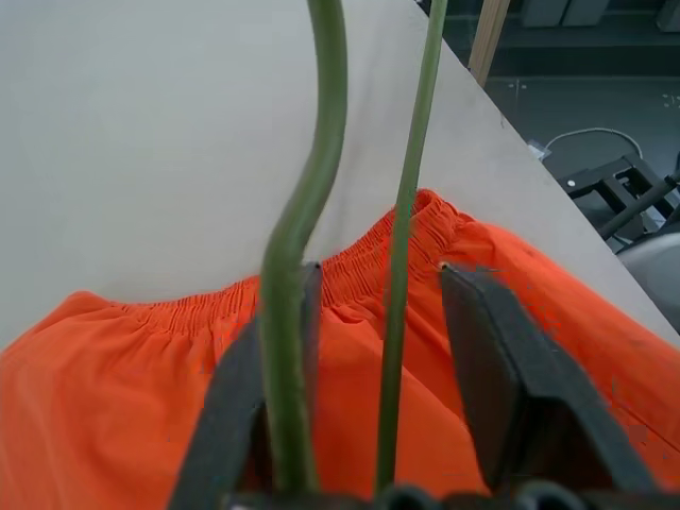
extra camera distance the surface at 626,152 compared to the surface at 504,124: 92.6 cm
line length the surface at 344,188 to the surface at 108,196: 16.5 cm
real distance the surface at 152,18 to the surface at 504,124: 33.9 cm
real distance the surface at 44,392 to the surface at 185,321: 6.5 cm
farthest of the surface at 44,392 and the surface at 344,188: the surface at 344,188
the surface at 108,196 depth from viewpoint: 29.4 cm
